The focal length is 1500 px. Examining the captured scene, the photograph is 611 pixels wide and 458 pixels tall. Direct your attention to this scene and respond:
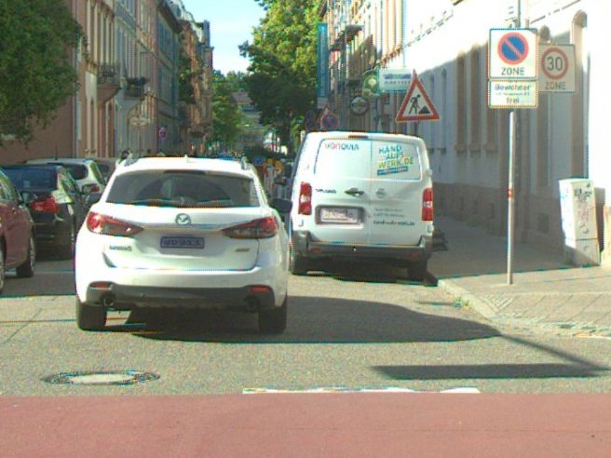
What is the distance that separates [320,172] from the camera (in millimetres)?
19615

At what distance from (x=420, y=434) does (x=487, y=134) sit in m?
23.9

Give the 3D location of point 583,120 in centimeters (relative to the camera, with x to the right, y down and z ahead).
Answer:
(420, -156, 2257)

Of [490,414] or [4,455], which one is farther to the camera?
[490,414]

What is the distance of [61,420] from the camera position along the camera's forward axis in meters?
8.39

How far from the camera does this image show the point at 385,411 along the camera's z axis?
8471 millimetres

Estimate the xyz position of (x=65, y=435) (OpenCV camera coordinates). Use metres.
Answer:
(-1.24, 1.01, 7.86)

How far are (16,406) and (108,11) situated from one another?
61641 millimetres

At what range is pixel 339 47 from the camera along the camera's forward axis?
2880 inches

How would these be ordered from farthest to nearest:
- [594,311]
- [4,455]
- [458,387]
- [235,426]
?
[594,311] > [458,387] > [235,426] > [4,455]

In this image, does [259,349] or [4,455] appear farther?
[259,349]

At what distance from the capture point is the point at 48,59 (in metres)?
34.1

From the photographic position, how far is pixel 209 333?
41.6ft

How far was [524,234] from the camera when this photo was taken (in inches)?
1028

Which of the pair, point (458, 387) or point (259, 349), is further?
point (259, 349)

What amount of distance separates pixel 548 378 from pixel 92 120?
55.0 m

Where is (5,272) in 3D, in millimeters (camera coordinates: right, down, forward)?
(-3373, 455, 17037)

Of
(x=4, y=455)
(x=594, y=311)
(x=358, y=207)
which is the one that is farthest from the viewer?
(x=358, y=207)

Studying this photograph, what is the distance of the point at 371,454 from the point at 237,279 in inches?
183

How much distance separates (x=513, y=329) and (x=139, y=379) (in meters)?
5.02

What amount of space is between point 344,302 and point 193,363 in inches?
217

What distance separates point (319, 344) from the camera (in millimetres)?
12074

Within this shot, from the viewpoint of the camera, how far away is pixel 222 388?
31.4 feet
